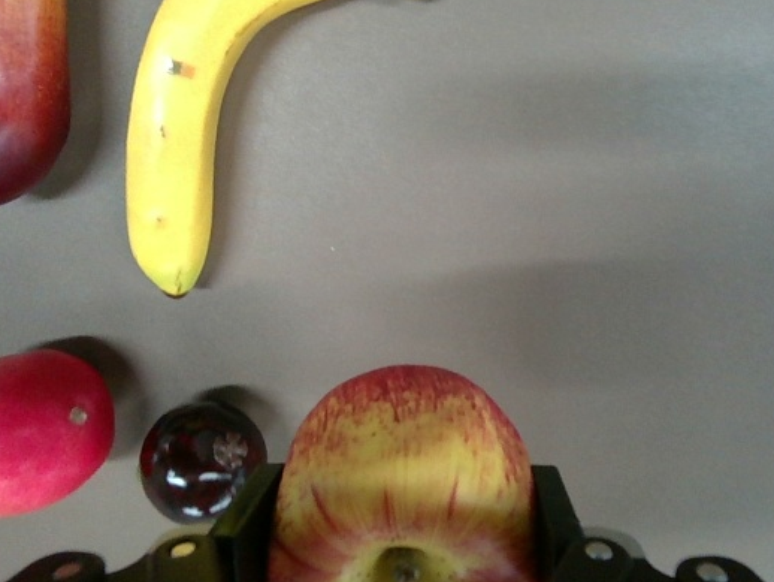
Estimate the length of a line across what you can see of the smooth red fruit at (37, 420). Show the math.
Actual span ≈ 7.5 cm
Edges: (37, 349), (37, 509)
Apparent span = 509 - 349 = 160 px
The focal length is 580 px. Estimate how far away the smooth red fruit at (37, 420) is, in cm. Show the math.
Distance = focal length · actual span / apparent span = 580 · 7.5 / 160 = 27.2 cm
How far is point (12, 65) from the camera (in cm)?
22.8
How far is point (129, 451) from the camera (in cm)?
32.7
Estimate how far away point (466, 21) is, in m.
0.265
